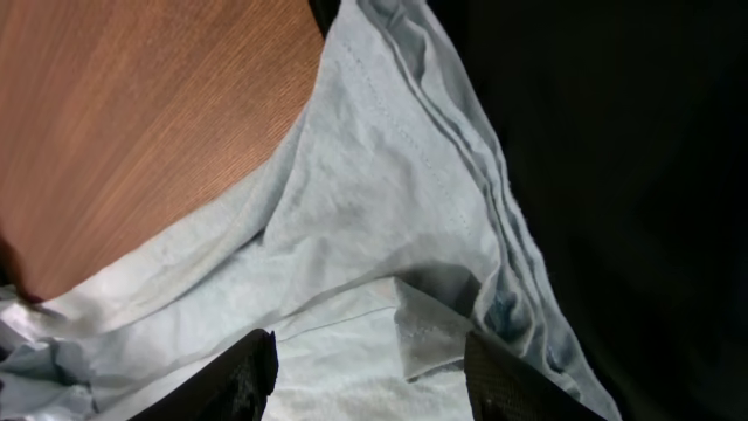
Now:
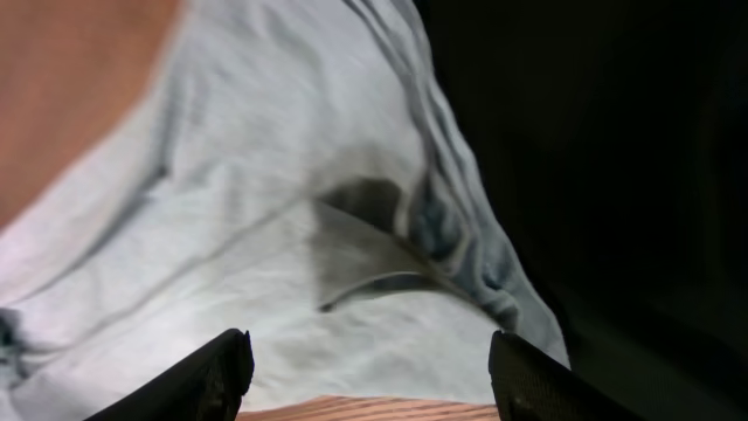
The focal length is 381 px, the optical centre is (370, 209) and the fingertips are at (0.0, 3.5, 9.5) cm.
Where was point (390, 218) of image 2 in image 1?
[468, 303]
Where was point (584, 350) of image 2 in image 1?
out of view
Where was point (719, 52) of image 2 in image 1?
out of view
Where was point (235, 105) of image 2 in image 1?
[331, 193]
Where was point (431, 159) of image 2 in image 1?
[505, 255]
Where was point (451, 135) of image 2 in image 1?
[523, 237]
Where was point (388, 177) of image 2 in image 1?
[462, 264]
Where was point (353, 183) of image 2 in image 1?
[429, 265]
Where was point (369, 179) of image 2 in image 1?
[445, 263]
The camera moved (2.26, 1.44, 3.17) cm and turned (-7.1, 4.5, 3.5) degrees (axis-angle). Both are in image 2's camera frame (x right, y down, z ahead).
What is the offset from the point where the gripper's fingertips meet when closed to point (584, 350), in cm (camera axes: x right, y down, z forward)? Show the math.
In image 1: out of view, so can't triangulate
Depth ≈ 13.1 cm
Right of the camera ≈ 7.5 cm
Down from the camera ≈ 4.9 cm
From the fingertips = (right, down, depth) - fingertips = (7.5, 4.9, 13.1) - (0.0, 3.5, 9.5) = (7.5, 1.4, 3.6) cm
Between the fingers? no
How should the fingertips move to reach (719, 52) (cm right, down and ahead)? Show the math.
In image 1: out of view, so can't triangulate
Depth ≈ 9.5 cm
Right of the camera = (x - centre x) · depth / focal length = (719 - 370) · 9.5 / 381 = 8.7 cm
Down from the camera = (y - centre y) · depth / focal length = (52 - 209) · 9.5 / 381 = -3.9 cm
From the fingertips = (right, down, depth) - fingertips = (8.7, -3.9, 9.5) - (0.0, 3.5, 9.5) = (8.7, -7.4, 0.0) cm
Between the fingers? no
